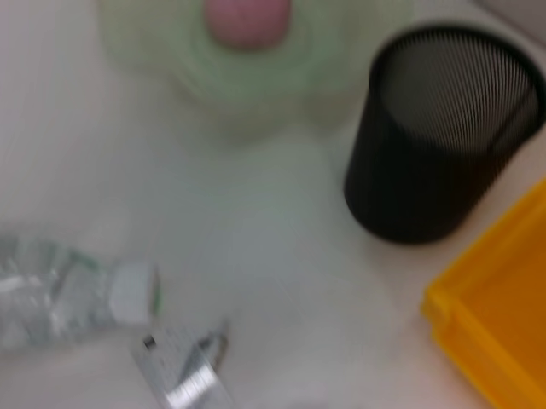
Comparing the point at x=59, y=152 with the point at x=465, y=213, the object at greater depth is the point at x=59, y=152.
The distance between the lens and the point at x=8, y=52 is 15.4 inches.
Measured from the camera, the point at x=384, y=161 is 10.2 inches away.
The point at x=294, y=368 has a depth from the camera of 10.9 inches.
